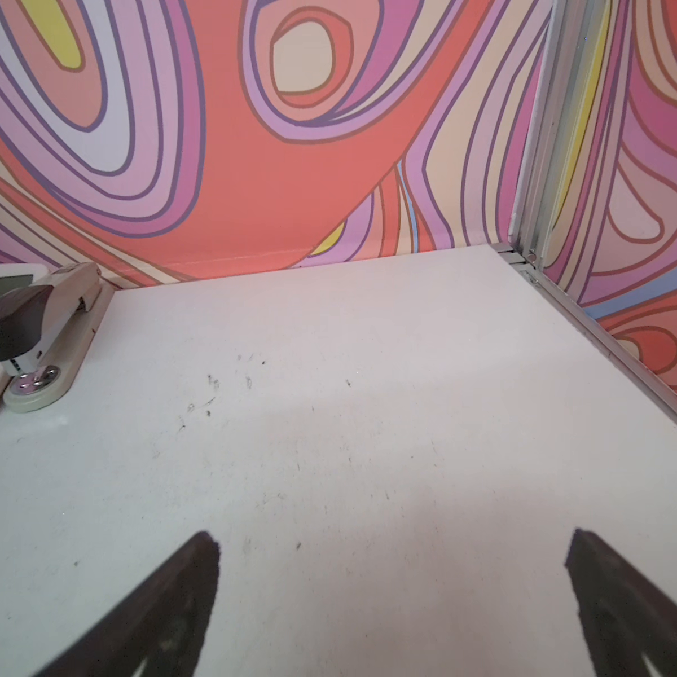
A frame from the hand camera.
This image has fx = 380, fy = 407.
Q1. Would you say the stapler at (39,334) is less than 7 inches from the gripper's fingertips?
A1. nope

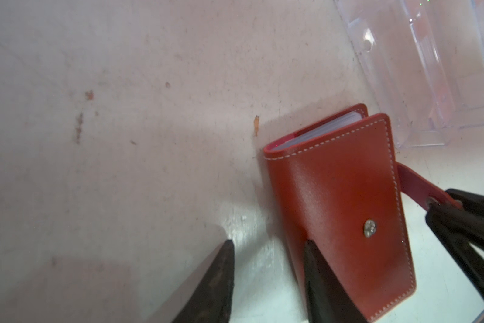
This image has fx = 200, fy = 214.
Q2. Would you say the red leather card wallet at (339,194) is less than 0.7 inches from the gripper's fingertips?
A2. nope

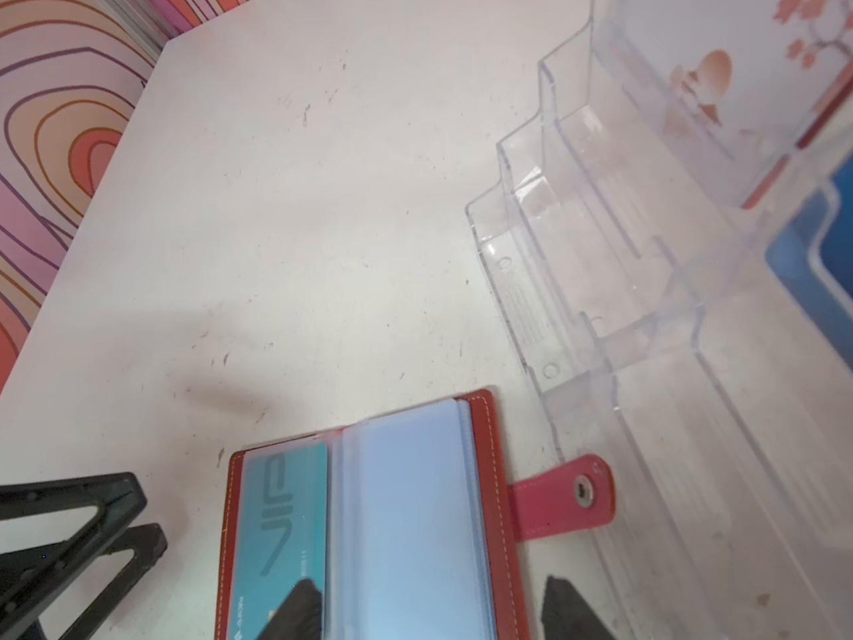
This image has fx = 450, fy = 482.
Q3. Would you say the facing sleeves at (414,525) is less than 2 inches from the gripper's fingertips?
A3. nope

